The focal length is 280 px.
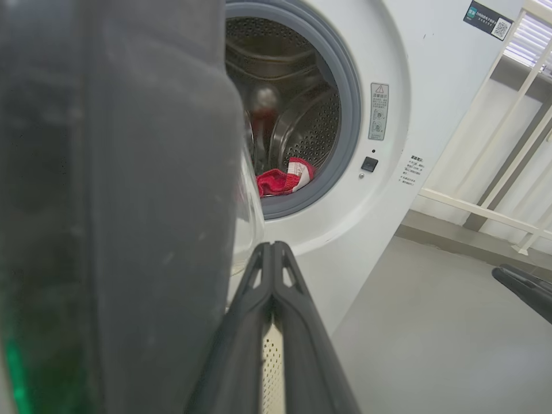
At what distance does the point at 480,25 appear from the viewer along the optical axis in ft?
1.18

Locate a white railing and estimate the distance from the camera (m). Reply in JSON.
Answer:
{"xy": [545, 144], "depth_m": 1.375}

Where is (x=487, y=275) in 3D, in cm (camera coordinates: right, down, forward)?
(106.4, 34.5, 134.1)

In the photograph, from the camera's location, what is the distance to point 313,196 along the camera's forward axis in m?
0.49

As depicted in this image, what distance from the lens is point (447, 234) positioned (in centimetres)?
149.0

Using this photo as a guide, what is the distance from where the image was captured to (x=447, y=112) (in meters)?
0.41

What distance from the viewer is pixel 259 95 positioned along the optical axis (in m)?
0.75

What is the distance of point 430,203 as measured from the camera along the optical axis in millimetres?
1653

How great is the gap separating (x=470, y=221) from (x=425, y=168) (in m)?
1.57

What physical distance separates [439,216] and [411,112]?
1549 mm

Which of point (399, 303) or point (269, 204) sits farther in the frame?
point (399, 303)

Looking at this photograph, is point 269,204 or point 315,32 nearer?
point 315,32

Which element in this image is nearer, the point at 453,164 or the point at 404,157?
the point at 404,157

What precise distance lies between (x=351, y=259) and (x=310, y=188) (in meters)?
0.16

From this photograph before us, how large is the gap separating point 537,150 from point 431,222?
0.63 meters

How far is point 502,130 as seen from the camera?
1355 mm

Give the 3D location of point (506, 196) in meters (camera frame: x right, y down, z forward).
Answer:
(1.301, -0.058, 1.521)

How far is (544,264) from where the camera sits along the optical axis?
4.846 ft
